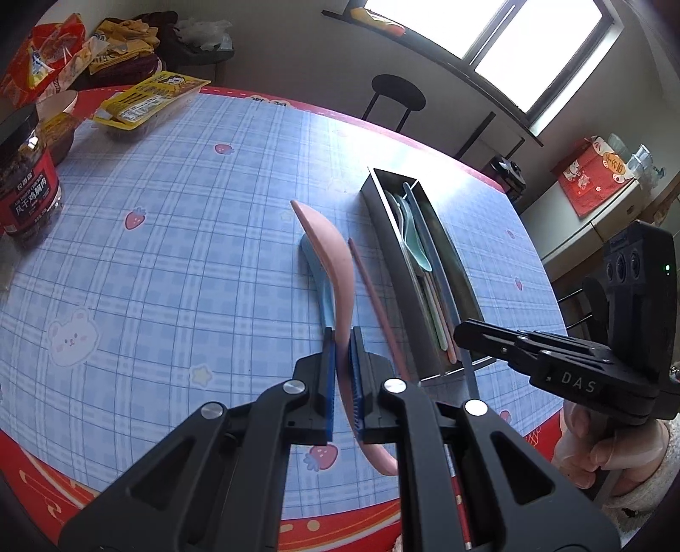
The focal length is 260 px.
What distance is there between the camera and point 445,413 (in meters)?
0.072

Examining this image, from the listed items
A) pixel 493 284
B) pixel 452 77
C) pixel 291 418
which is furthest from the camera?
pixel 452 77

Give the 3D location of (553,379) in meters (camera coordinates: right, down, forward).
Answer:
(0.106, 0.053, 0.089)

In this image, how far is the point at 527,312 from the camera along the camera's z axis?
15.70 inches

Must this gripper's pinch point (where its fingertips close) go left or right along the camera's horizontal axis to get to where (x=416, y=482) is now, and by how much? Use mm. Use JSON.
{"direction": "right", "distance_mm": 17}

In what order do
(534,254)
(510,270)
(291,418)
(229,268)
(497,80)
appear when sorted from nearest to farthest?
(291,418), (229,268), (510,270), (534,254), (497,80)

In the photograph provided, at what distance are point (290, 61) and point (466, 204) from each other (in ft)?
3.262

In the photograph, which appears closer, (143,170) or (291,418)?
(291,418)

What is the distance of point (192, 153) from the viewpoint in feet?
0.926

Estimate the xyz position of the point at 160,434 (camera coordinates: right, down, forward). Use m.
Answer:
(-0.138, 0.124, 0.136)

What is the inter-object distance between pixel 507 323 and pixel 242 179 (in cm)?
44.3

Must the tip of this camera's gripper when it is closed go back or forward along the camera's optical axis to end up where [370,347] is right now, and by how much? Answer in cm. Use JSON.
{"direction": "forward", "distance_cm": 11.7}

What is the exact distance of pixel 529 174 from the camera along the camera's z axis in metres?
1.506

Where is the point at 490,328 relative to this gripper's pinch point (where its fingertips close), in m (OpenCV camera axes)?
(0.099, 0.002, 0.018)

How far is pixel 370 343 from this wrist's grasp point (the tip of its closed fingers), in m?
0.128

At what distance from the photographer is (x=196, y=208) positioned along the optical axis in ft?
0.815

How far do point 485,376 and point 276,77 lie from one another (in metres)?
1.293

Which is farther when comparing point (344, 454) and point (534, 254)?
point (534, 254)

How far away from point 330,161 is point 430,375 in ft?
1.066

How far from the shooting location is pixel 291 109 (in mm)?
429

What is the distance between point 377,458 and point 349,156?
41.4 cm

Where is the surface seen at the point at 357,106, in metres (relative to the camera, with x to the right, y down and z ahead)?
(0.086, -0.823, 1.105)

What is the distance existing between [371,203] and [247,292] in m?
0.201

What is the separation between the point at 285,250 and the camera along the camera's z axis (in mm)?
267

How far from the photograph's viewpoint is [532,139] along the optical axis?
1232mm

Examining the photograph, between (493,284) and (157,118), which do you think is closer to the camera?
(157,118)

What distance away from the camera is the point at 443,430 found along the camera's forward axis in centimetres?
6.4
